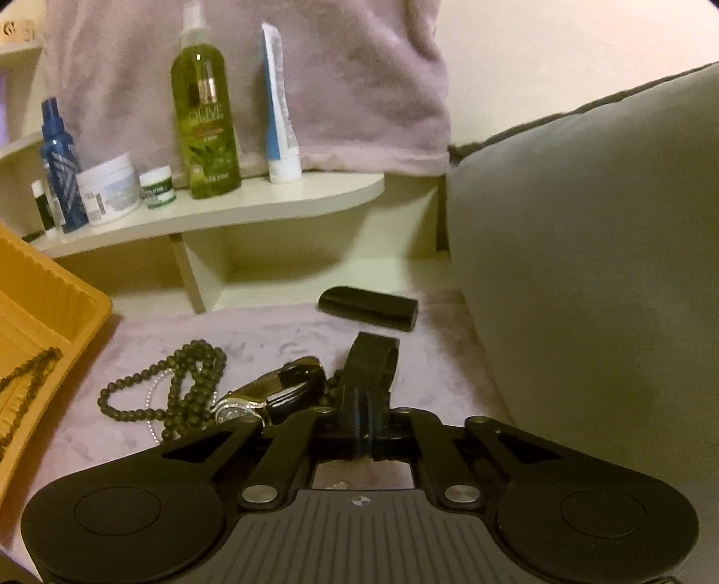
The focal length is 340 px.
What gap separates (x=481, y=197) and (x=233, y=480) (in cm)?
22.2

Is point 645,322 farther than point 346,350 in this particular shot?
No

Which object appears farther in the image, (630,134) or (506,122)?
(506,122)

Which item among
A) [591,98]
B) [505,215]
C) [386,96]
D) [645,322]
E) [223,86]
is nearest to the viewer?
[645,322]

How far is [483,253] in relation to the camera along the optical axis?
21.4 cm

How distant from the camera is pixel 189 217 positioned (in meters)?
0.239

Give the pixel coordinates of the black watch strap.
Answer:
[368,383]

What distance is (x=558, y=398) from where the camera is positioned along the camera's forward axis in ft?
0.456

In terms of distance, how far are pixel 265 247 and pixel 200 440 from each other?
0.987 feet

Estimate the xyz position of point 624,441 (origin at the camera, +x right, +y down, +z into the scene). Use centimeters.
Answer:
(10.6, 5.8, 9.7)

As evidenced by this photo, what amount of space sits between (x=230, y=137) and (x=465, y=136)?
0.223 m

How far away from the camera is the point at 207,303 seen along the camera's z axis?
0.295m

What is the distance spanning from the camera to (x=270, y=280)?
1.111 ft

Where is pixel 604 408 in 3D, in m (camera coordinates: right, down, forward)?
(0.102, 0.047, 0.110)

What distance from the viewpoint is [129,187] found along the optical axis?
26.6 centimetres

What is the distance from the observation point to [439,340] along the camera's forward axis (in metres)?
0.241

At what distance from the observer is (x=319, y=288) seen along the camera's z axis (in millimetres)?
322

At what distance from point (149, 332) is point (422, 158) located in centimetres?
29.0
